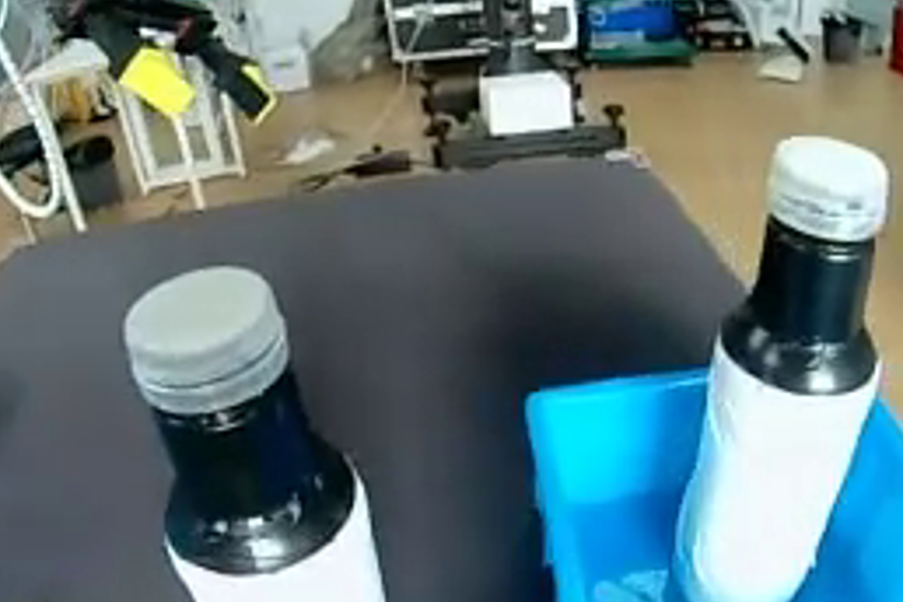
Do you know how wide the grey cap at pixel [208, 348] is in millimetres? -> 38 mm, roughly.
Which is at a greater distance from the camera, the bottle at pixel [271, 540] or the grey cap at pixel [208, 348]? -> My answer is the bottle.
